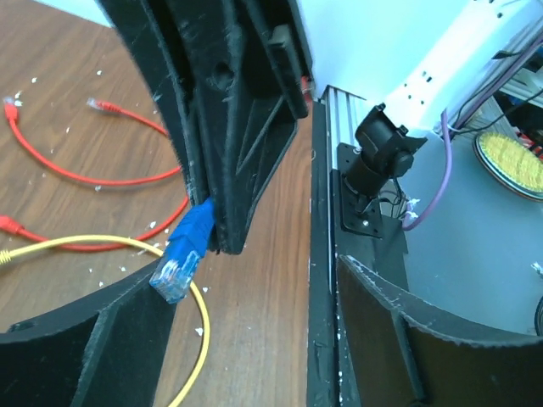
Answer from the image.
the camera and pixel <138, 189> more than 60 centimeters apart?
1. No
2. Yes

1. No

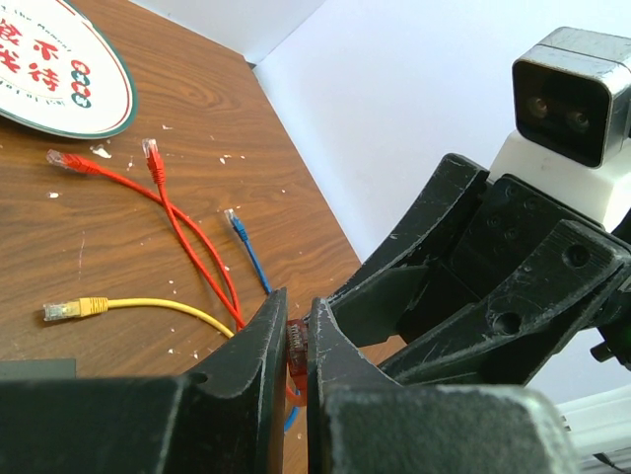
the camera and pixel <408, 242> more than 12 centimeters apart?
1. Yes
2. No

1. Yes

